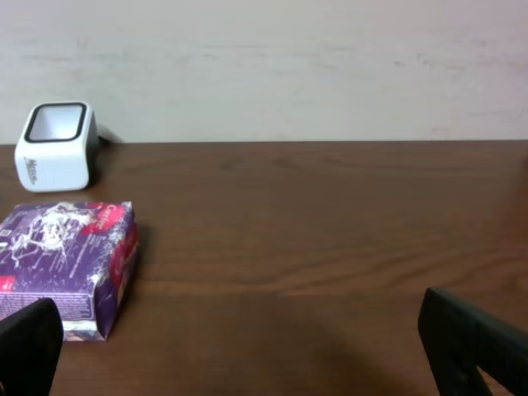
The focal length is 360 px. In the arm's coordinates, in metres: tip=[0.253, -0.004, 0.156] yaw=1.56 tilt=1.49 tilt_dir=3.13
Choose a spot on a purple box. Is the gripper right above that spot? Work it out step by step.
Purple box: at (57, 253)
Where the gripper would land: below the picture
Error right in the picture ≈ -0.137 m
Error up in the picture ≈ 0.154 m
Picture right, in the arm's axes = (cos(yaw), sin(yaw)) = (cos(1.56), sin(1.56)) = (0.011, 1.000)
Picture up, in the arm's axes = (-sin(yaw), cos(yaw)) = (-1.000, 0.011)
Move = error right × picture right + error up × picture up = -0.137 × (0.011, 1.000) + 0.154 × (-1.000, 0.011) = (-0.156, -0.135) m
New position = tip + move = (0.253, -0.004) + (-0.156, -0.135) = (0.097, -0.139) m
Distance to move = √((-0.156)² + (-0.135)²) = 0.206 m
Lined up (within 0.02 m)? 0.206 ≥ 0.02, so no
